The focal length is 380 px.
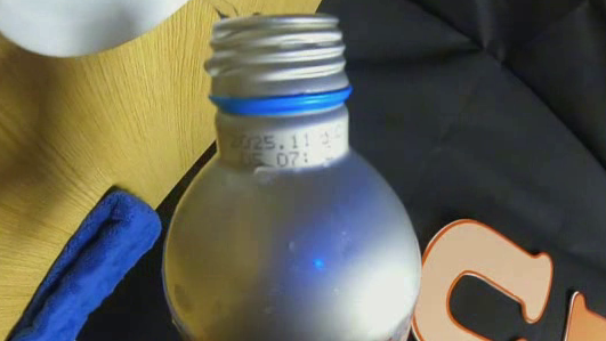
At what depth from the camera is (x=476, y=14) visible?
516 millimetres

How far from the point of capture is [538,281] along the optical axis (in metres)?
0.526

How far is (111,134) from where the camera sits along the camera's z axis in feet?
0.742

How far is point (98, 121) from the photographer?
0.202m

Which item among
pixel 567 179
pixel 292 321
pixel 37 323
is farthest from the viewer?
pixel 567 179

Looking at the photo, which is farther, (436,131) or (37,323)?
(436,131)

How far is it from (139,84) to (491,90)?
0.569 meters

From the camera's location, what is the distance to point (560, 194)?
597 mm

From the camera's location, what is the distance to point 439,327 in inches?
17.46

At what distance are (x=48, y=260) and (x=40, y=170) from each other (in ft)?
0.423

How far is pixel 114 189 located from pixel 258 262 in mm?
270

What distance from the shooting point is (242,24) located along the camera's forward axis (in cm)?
6.7

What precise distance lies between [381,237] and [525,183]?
0.619 meters

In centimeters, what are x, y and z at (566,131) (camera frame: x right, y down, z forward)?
(56.8, -10.2, 63.6)

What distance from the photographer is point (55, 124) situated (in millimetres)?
165

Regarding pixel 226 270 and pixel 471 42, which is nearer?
pixel 226 270

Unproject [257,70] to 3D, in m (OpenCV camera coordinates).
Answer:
(-0.009, -0.022, 0.068)

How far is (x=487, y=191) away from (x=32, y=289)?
61.5 cm

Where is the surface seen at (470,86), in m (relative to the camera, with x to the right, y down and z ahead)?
(0.279, -0.162, 0.551)

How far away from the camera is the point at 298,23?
67mm

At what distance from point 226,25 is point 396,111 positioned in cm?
47.9

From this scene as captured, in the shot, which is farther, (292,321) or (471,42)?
(471,42)

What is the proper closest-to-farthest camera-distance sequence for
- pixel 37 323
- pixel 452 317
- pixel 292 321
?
1. pixel 292 321
2. pixel 37 323
3. pixel 452 317
